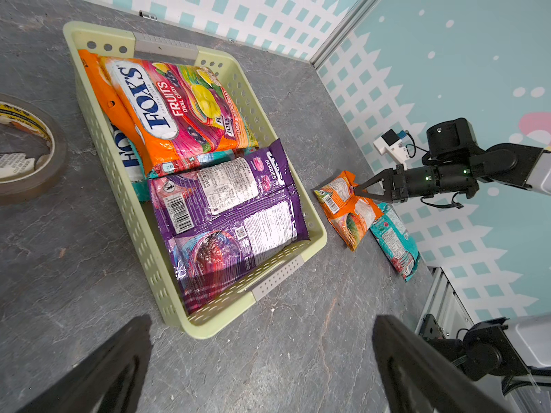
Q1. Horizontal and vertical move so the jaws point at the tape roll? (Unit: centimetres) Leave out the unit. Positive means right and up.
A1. -21.5, +0.5

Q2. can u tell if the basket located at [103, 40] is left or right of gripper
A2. left

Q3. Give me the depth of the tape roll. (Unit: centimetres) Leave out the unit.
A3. 19.3

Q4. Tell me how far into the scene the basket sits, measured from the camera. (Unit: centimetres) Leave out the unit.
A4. 23.8

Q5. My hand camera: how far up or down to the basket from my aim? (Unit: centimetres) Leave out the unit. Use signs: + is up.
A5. +11.8

